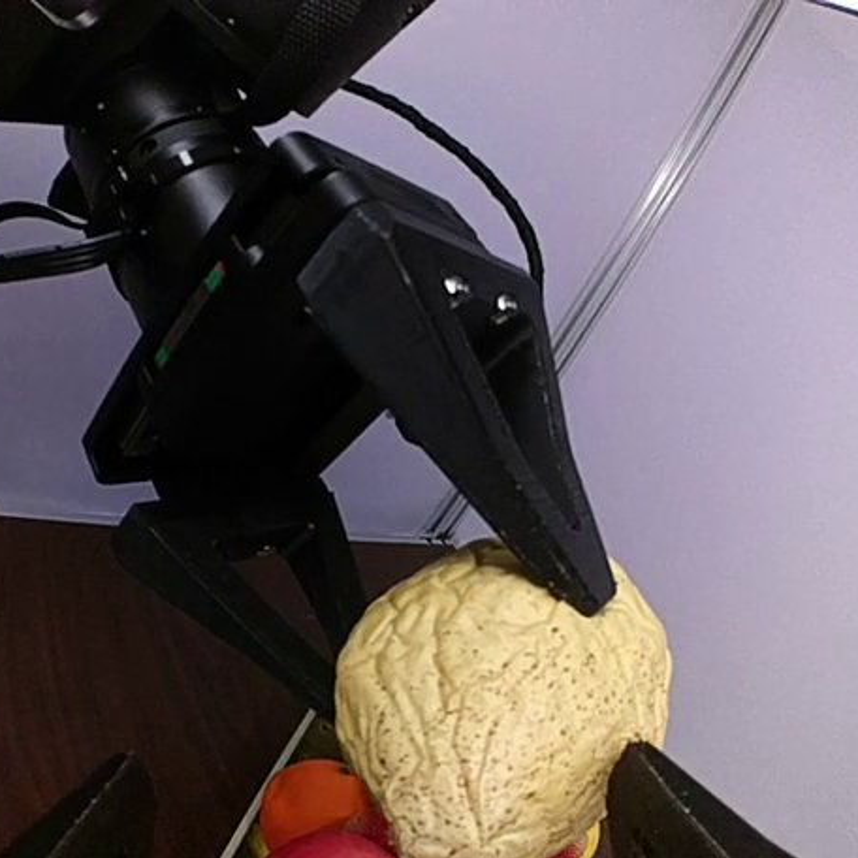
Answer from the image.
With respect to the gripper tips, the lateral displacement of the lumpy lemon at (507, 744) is 1.8 cm right.
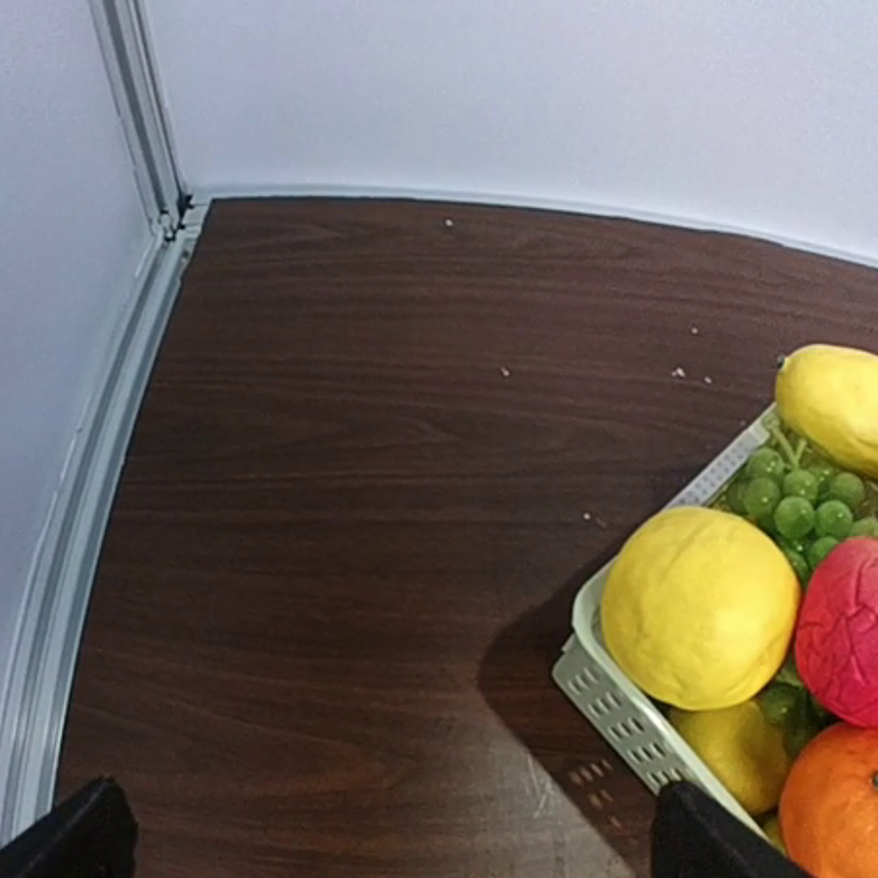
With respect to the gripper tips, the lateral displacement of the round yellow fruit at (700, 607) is 10.4 cm right.
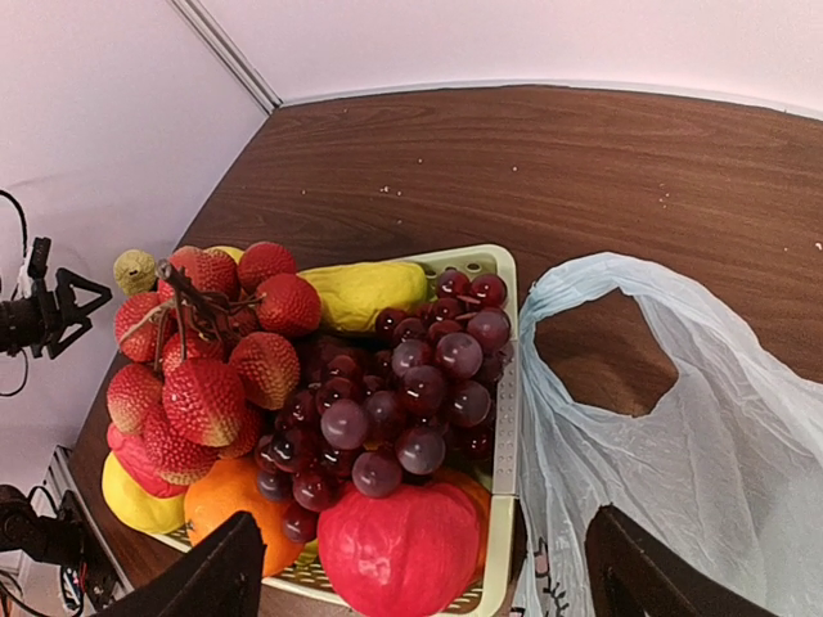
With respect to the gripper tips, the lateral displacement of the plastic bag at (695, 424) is 13.4 cm right.
